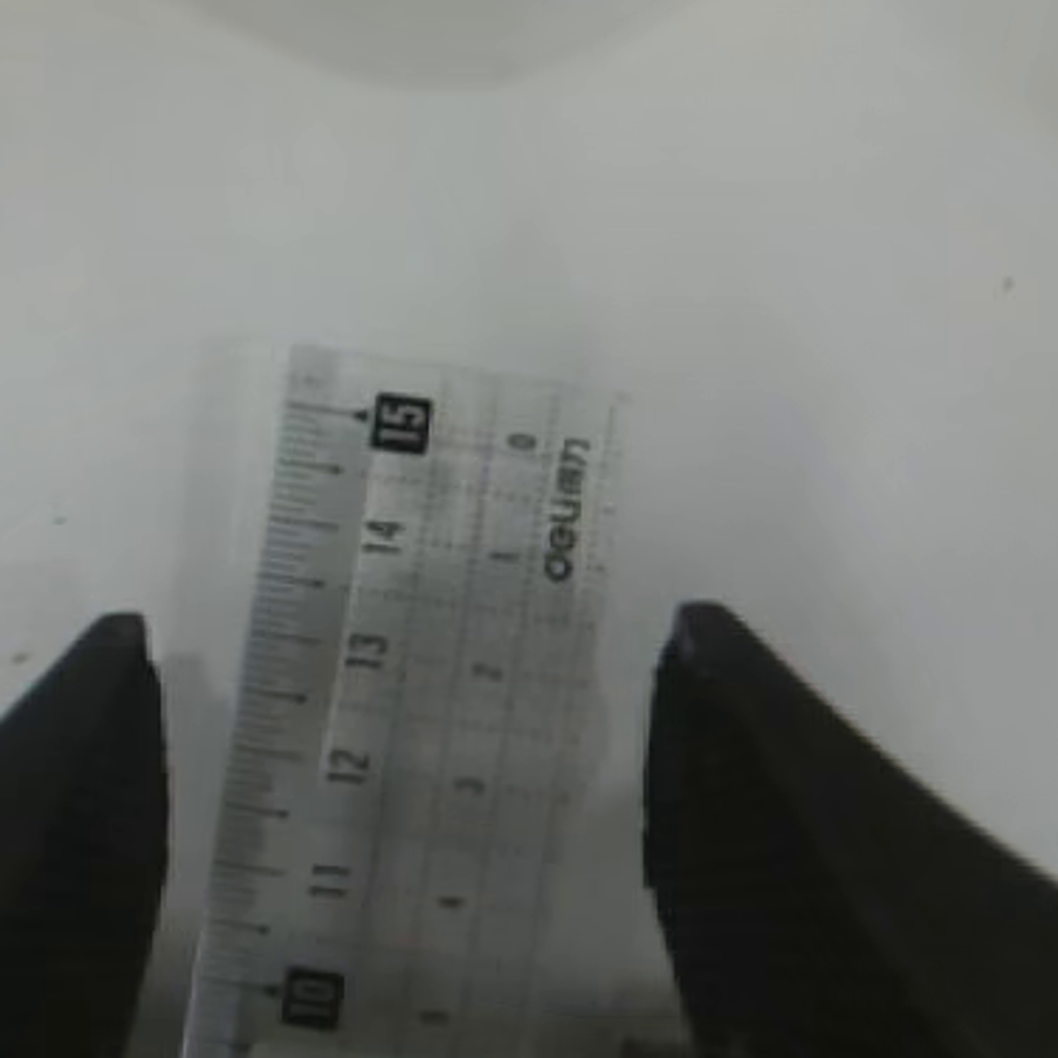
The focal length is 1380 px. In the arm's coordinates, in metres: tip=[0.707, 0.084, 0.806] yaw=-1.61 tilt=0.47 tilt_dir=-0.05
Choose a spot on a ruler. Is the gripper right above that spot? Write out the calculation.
Ruler: at (421, 698)
Going straight down, the gripper lands at: (396, 632)
Gap right in the image ≈ 0.002 m
Gap up in the image ≈ -0.007 m
Image right, in the arm's axes = (cos(yaw), sin(yaw)) = (cos(-1.61), sin(-1.61)) = (-0.039, -0.999)
Image up, in the arm's axes = (-sin(yaw), cos(yaw)) = (0.999, -0.039)
Move = gap right × image right + gap up × image up = 0.002 × (-0.039, -0.999) + (-0.007) × (0.999, -0.039) = (-0.007, -0.002) m
Target = tip + move = (0.707, 0.084) + (-0.007, -0.002) = (0.700, 0.082) m
Length of the move = √((-0.007)² + (-0.002)²) = 0.007 m
Lined up (within 0.02 m)? 0.007 < 0.02, so yes
